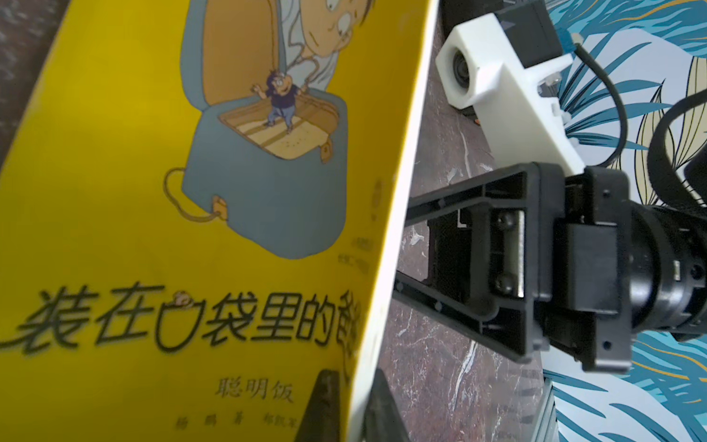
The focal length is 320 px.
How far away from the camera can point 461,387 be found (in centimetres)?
32.0

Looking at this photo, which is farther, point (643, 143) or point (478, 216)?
point (643, 143)

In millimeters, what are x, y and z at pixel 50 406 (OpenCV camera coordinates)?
(-87, 49, 92)

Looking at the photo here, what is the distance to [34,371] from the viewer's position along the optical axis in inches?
3.58

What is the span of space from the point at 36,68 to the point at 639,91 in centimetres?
79.6

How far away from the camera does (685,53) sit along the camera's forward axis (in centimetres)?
52.9

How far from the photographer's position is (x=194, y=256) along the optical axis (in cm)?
11.6

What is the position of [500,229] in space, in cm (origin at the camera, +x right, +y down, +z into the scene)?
(6.3, 0.3, 13.7)

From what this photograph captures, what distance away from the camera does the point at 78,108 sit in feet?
0.325

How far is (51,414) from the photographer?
9.2cm

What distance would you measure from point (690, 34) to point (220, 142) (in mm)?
782

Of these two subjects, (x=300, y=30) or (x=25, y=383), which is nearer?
(x=25, y=383)

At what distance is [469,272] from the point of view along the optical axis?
15.2 cm

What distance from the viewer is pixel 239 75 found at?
126 mm

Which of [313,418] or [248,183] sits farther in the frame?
[248,183]

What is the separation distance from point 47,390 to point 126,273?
1.35 inches

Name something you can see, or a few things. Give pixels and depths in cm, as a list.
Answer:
- book cover (142,155): 11.1 cm

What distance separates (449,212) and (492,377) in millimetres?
321
